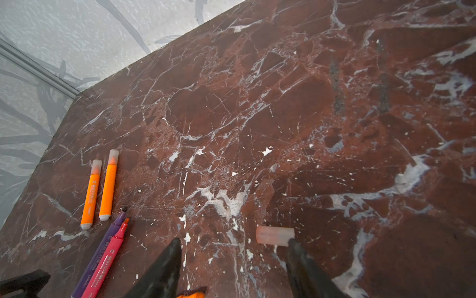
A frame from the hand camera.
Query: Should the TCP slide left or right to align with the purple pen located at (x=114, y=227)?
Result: left
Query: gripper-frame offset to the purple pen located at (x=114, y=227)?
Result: 17 centimetres left / 12 centimetres down / 12 centimetres forward
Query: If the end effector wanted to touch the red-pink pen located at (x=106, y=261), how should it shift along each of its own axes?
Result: 17 centimetres left / 15 centimetres down / 8 centimetres forward
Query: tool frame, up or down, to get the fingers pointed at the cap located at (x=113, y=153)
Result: down
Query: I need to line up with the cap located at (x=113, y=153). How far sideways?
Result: 24 centimetres left
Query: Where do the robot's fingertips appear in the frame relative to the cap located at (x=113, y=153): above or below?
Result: below
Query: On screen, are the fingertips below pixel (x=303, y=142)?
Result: yes
